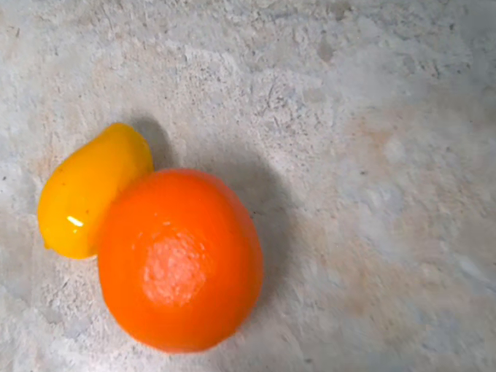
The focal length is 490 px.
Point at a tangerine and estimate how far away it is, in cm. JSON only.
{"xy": [178, 236], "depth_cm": 11.4}
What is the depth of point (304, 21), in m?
0.152
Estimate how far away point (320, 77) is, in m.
0.147
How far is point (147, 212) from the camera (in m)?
0.118
